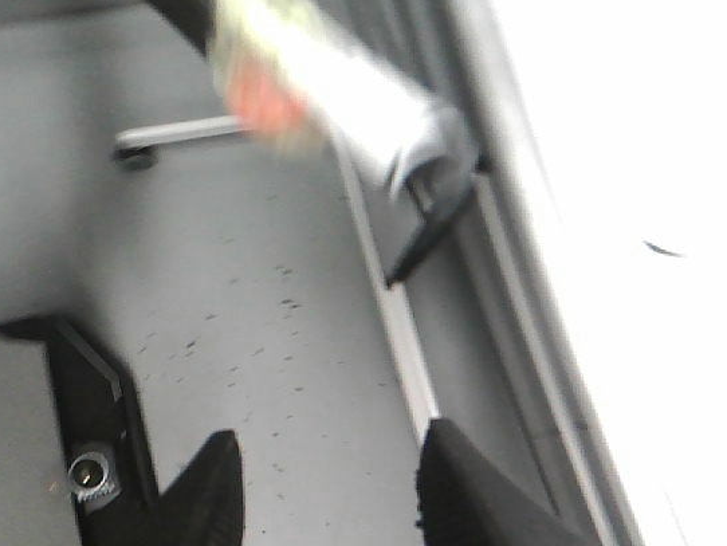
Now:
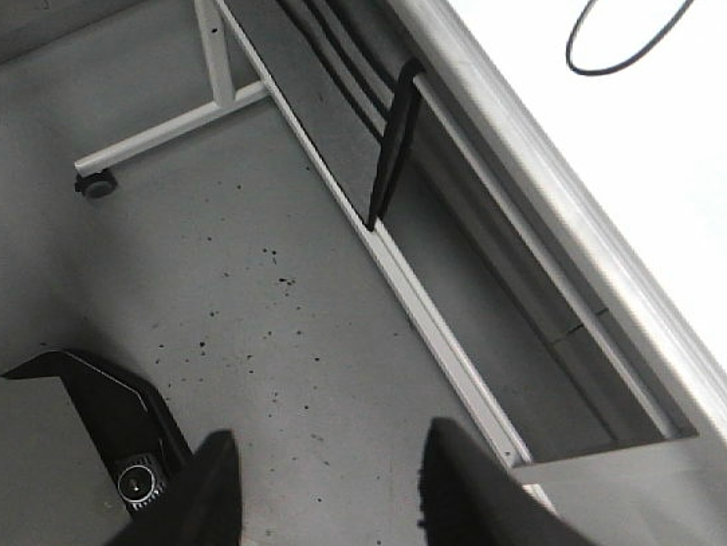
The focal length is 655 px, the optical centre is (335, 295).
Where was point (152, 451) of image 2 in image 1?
[112, 442]
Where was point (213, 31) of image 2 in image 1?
hidden
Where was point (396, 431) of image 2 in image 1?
[357, 483]
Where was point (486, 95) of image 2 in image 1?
[548, 238]
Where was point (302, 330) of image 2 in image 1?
[292, 357]
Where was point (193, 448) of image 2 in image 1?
[154, 445]
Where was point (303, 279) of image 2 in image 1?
[307, 306]
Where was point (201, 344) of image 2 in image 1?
[190, 343]
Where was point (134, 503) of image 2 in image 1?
[81, 494]
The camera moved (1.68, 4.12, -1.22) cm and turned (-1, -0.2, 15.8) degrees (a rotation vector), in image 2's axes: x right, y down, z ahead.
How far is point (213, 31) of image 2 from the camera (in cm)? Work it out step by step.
In image 1: hidden, so can't triangulate
Depth by eye ≈ 96.0 cm
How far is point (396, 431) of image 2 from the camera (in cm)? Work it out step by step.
In image 1: (357, 483)
Lens distortion: small
Without the rotation = (357, 483) rotated by (1, 0.2, -15.8) degrees = (408, 458)
Shift in y = 458 − 431 = 27 px
Pixels from centre = 458 − 295 = 163 px
Depth = (focal length × move down − pixels from centre × move ahead) / shift = (655 × 4.12 − 163 × (-1.22)) / 27 = (2698.6 − (-198.86)) / 27 = 2897.46 / 27 = 107.3 cm
